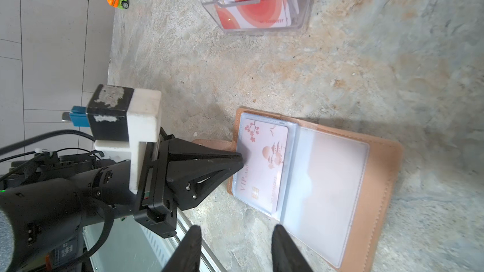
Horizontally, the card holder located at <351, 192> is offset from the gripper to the right.
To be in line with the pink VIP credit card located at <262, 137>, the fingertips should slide 0.03 meters right.
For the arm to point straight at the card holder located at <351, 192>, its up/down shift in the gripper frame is 0.03 meters down.
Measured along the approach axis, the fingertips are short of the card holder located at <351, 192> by 0.06 meters.
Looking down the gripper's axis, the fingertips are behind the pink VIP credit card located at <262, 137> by 0.12 meters.
